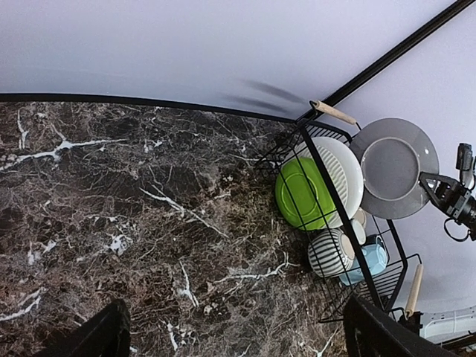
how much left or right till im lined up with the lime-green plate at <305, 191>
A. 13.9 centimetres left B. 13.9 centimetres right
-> B.
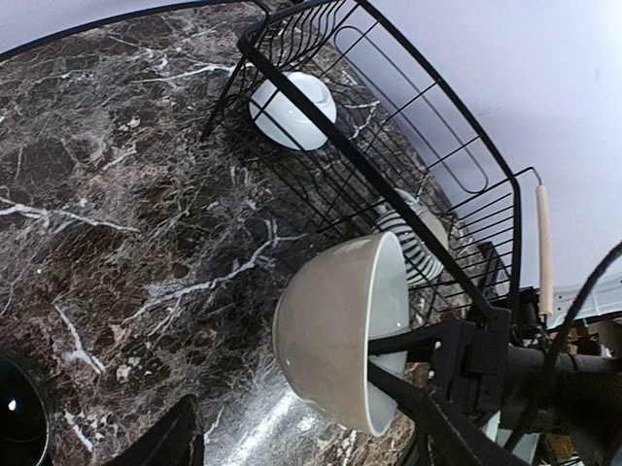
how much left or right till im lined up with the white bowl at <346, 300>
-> 1.8 centimetres right
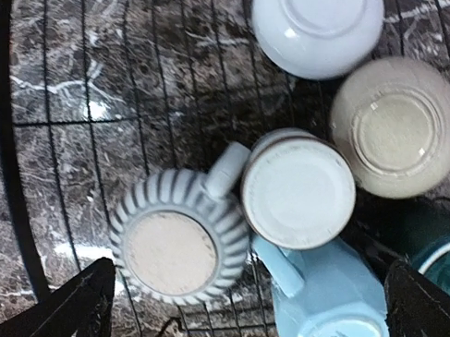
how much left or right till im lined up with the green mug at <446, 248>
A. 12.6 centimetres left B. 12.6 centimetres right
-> B.
